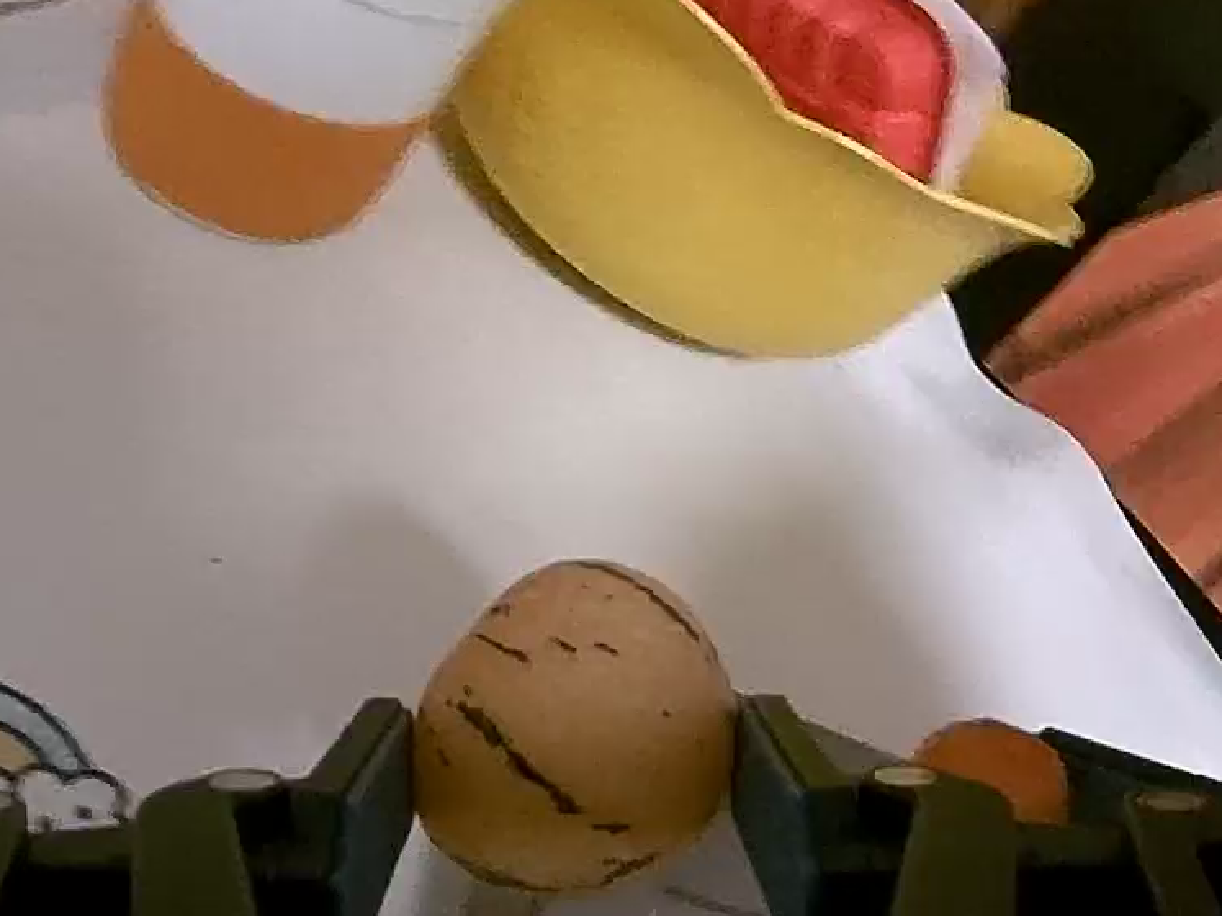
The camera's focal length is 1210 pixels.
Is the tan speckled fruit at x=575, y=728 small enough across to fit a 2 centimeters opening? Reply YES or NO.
NO
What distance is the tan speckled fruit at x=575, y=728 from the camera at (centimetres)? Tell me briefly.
Around 14.8 centimeters.
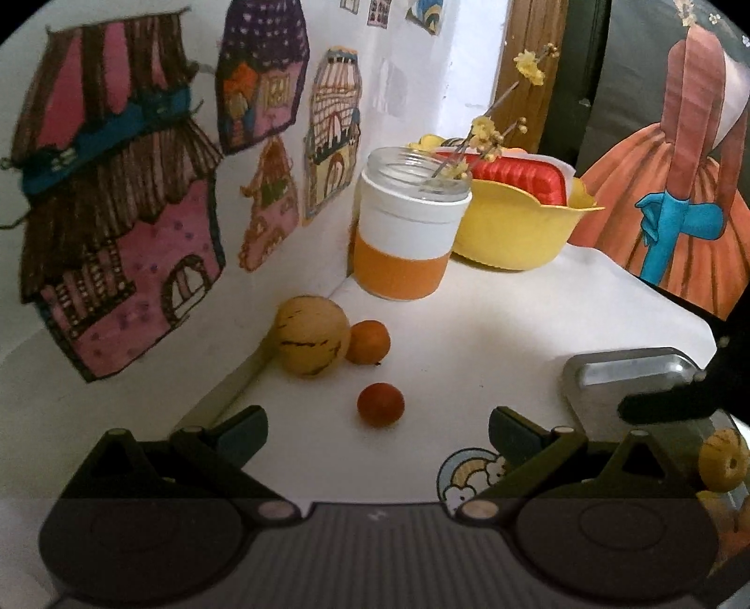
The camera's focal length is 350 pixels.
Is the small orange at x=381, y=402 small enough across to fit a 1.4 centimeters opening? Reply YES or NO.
NO
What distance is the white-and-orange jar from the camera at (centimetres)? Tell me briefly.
Around 22.7 centimeters.
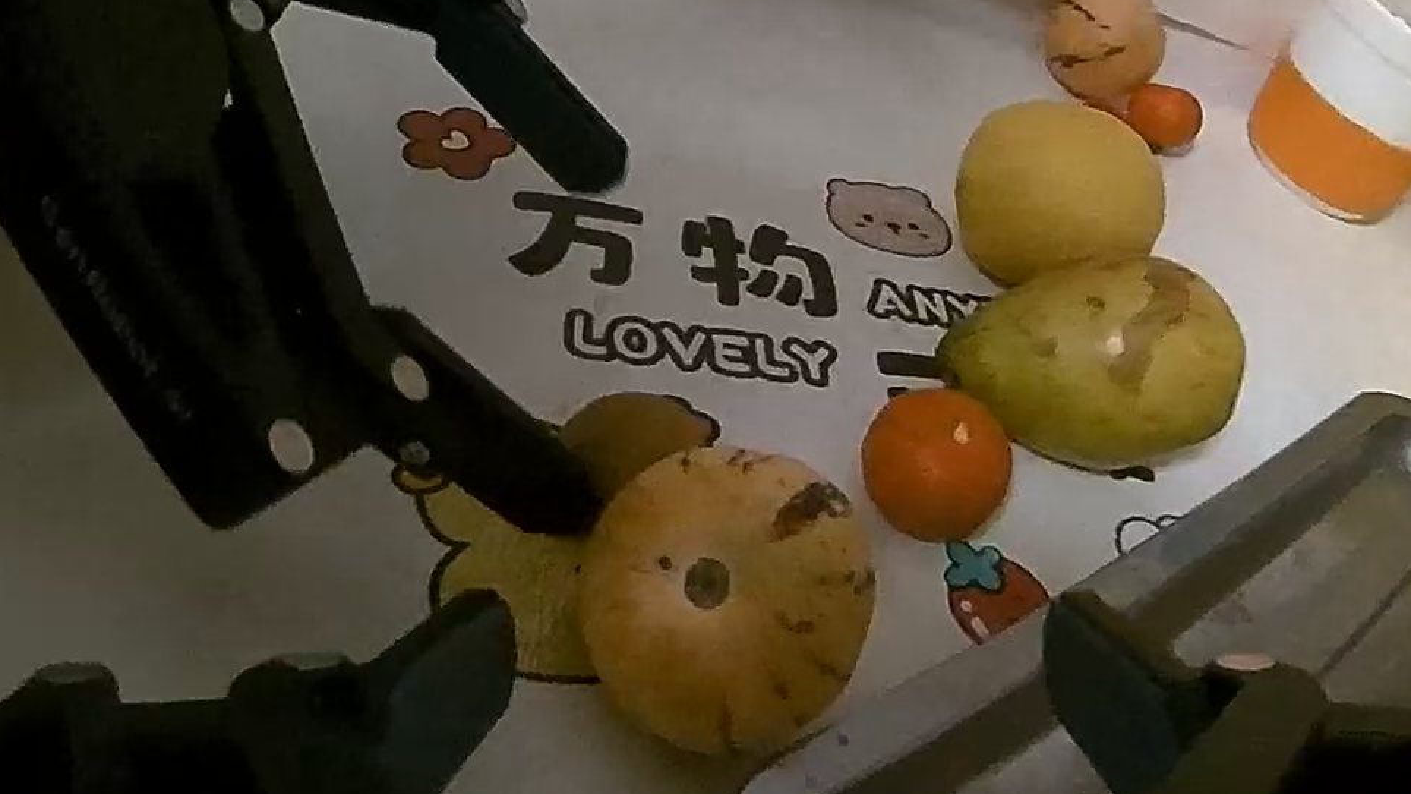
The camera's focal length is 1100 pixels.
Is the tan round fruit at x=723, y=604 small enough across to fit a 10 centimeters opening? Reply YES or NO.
YES
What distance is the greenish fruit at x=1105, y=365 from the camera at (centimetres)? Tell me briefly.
Around 24.0 centimeters.
